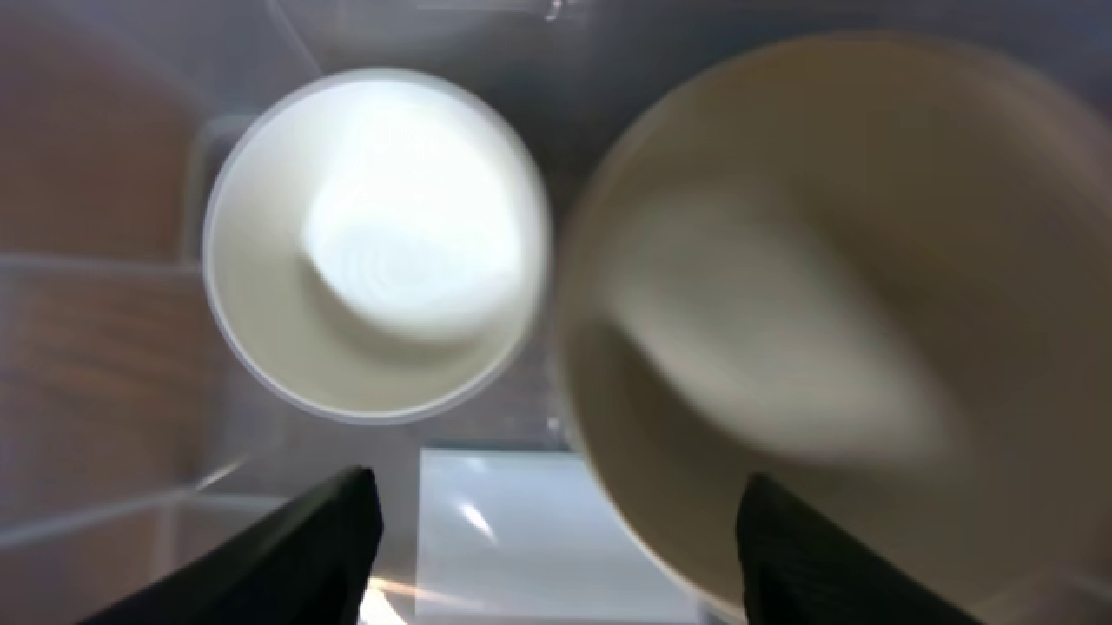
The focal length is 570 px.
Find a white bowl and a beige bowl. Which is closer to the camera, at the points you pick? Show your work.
White bowl: pixel (376, 249), depth ~ 22.4 cm
Beige bowl: pixel (890, 144), depth ~ 17.2 cm
Depths: 17.2 < 22.4
Closer to the camera: beige bowl
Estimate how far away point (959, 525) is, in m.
0.170
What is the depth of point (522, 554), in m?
0.251
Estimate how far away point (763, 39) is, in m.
0.264
